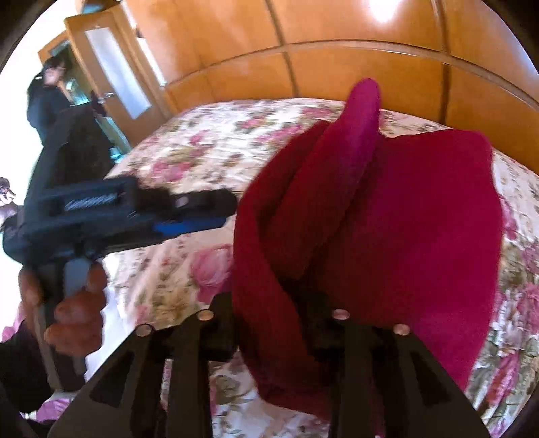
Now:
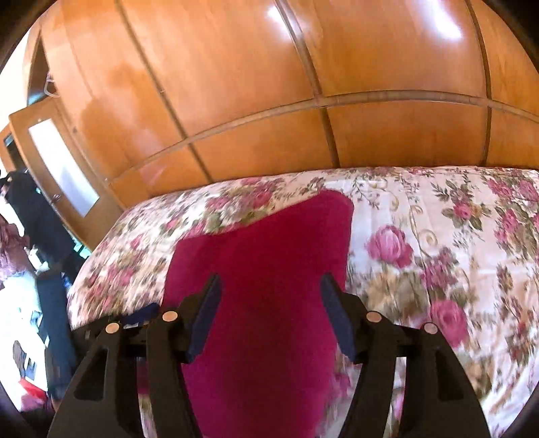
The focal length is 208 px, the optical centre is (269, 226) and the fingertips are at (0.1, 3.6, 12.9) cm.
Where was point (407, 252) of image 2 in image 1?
[513, 226]
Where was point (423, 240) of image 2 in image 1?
[524, 222]
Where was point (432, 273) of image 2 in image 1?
[528, 256]
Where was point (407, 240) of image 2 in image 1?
[514, 216]
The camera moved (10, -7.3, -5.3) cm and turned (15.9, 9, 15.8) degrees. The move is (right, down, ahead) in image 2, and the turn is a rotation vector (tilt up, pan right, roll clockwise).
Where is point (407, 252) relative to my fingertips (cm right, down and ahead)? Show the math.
Match in image 1: (513, 226)
Lens distortion: too large to triangulate
Estimated depth ~ 21.2 cm
Right of the camera ~ 16.9 cm
Down from the camera ~ 3.2 cm
Offset = (right, down, depth) - fingertips = (16.9, 3.2, 21.2) - (0.1, 3.6, 12.9) = (16.8, -0.4, 8.3) cm
If I closed now, would that point be between the fingertips? no
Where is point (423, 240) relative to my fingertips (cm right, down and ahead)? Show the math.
Match in image 1: (524, 222)
Lens distortion: too large to triangulate
Estimated depth ~ 21.1 cm
Right of the camera ~ 19.8 cm
Down from the camera ~ 1.8 cm
Offset = (right, down, depth) - fingertips = (19.8, 1.8, 21.1) - (0.1, 3.6, 12.9) = (19.7, -1.8, 8.2) cm
If I closed now, would that point be between the fingertips? no
